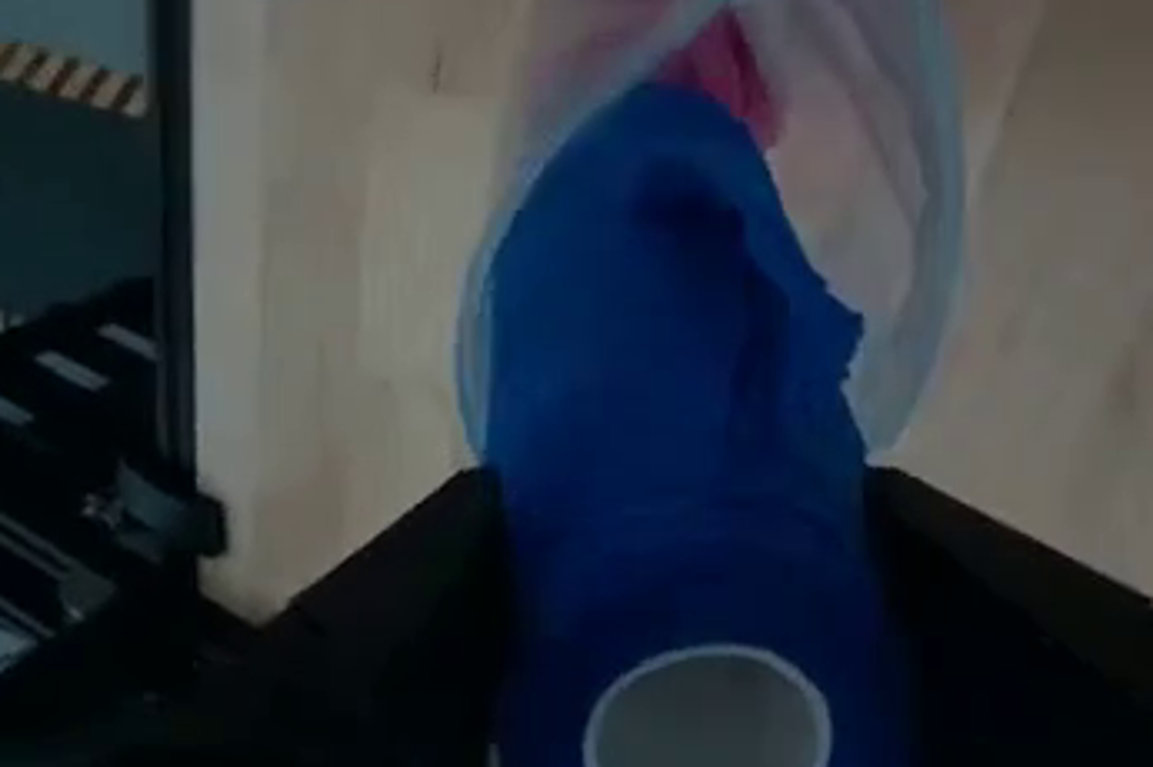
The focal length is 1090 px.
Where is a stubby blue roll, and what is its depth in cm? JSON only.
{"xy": [678, 451], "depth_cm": 8.7}
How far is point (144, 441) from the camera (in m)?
0.449
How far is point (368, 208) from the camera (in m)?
0.340
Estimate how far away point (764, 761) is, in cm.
8.3
